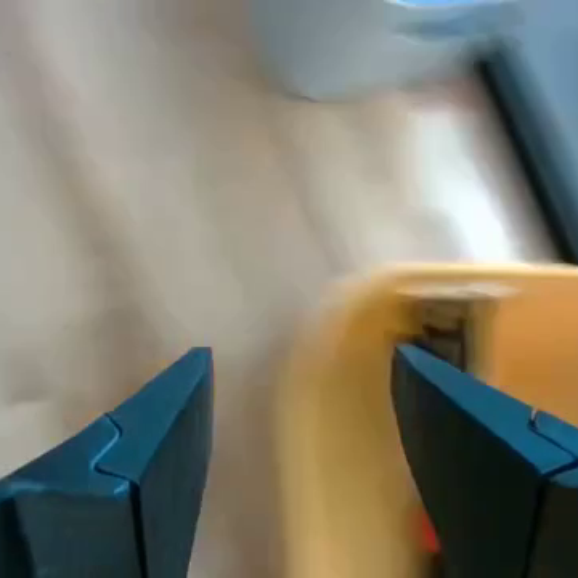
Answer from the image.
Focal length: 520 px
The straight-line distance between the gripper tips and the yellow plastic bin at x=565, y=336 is 16 centimetres.
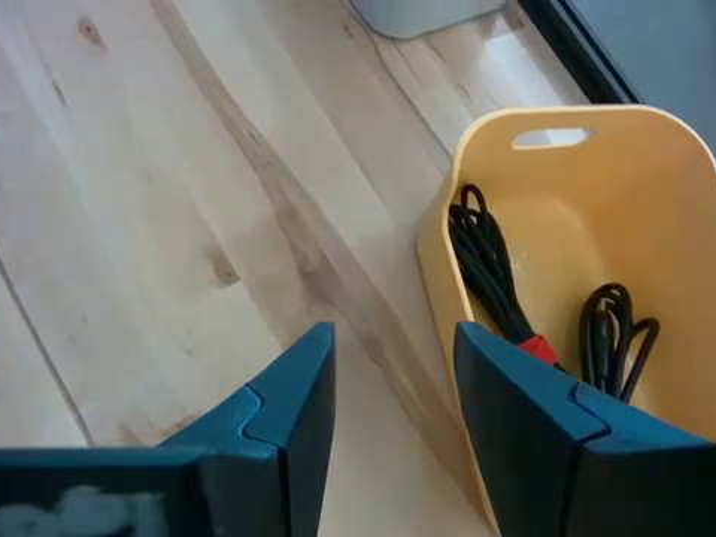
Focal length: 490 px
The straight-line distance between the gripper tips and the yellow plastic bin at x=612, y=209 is 22 centimetres.
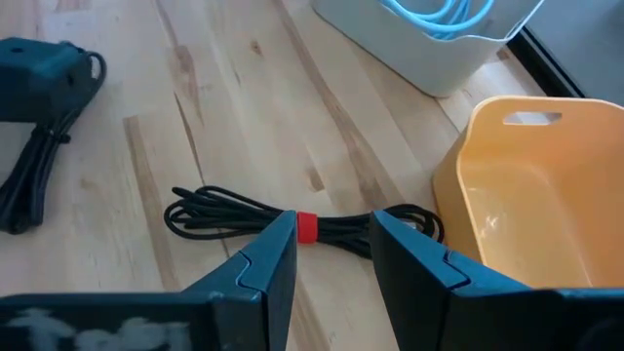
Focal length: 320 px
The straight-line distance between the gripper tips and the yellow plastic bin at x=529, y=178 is 25 centimetres.
